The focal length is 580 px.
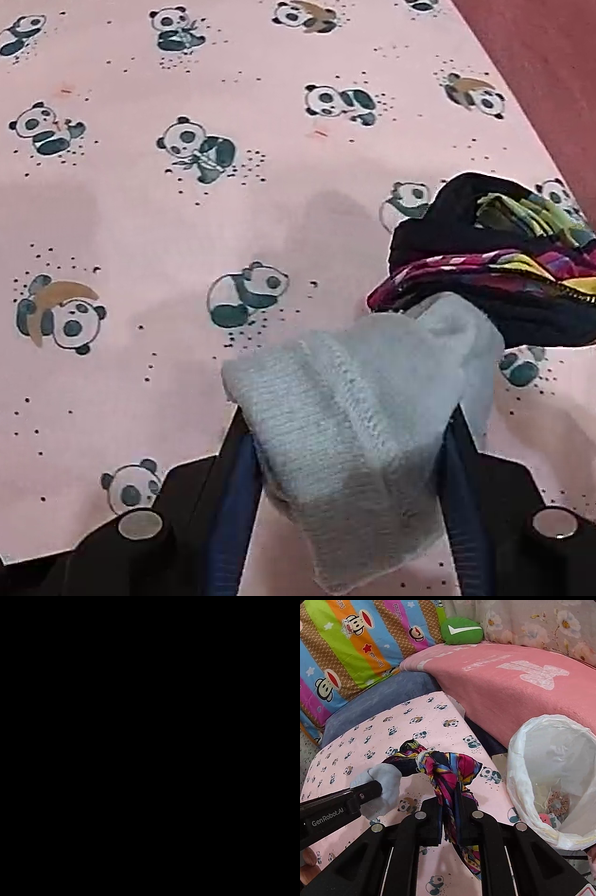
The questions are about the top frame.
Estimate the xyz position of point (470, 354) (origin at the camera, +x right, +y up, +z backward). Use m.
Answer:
(0.039, -0.013, -0.127)

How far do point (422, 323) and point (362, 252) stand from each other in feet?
0.35

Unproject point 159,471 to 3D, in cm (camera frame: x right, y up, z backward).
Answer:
(-4.7, -5.8, -18.7)

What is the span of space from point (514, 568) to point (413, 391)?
0.05 metres

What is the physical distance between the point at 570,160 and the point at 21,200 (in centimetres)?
42.3

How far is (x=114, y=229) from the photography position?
22.3 cm

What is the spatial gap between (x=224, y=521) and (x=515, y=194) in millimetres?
120

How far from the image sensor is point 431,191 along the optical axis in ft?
0.83

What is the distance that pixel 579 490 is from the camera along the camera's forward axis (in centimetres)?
20.1

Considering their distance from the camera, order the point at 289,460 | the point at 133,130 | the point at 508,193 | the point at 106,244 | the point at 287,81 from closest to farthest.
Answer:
the point at 289,460, the point at 508,193, the point at 106,244, the point at 133,130, the point at 287,81

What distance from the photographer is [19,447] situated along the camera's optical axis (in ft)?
0.60

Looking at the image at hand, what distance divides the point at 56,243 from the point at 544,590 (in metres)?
0.20

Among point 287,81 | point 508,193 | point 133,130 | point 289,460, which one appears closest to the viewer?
point 289,460

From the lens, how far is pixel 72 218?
0.727 feet

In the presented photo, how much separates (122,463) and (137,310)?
5.7 cm

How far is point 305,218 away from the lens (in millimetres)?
237

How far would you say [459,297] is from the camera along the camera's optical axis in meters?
0.14

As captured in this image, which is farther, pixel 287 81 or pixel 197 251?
pixel 287 81

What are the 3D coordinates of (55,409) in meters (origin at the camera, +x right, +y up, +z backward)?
(-0.085, -0.039, -0.189)

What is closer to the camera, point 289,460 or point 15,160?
point 289,460

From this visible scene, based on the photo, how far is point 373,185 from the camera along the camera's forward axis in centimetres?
25.0

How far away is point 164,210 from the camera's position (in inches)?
9.03

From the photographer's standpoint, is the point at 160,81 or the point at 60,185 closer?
the point at 60,185
